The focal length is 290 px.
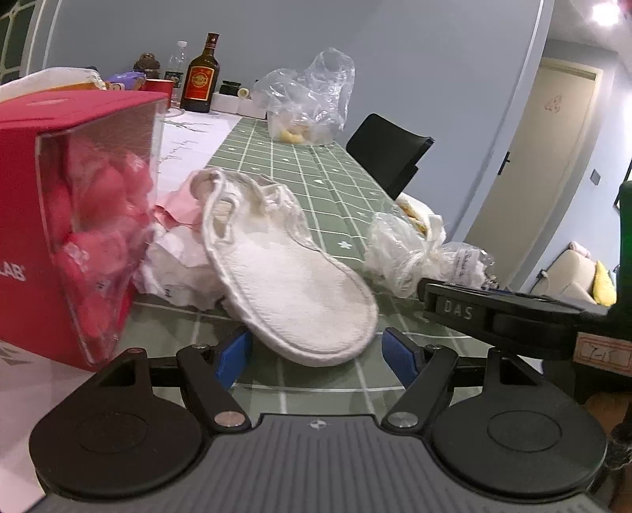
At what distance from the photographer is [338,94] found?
766 millimetres

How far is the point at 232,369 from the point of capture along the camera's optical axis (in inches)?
4.37

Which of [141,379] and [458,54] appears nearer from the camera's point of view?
[141,379]

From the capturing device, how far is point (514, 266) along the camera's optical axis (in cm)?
201.7

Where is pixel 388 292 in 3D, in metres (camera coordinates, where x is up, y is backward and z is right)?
(-0.024, -0.247, 0.061)

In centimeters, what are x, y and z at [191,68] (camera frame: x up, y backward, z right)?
(55.6, -64.8, -35.6)

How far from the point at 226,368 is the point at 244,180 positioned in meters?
0.137

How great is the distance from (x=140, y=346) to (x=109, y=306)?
3.0 cm

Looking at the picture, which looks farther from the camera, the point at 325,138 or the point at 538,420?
the point at 325,138

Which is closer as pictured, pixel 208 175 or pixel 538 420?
pixel 538 420

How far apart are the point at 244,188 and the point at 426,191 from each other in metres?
1.190

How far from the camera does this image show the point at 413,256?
0.214 metres

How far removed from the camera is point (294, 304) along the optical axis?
178mm

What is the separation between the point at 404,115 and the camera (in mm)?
1009

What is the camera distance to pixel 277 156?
509mm

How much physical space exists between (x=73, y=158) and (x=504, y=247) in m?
2.659

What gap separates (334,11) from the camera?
2.400ft

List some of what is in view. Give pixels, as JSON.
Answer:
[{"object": "red box", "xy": [59, 197]}]
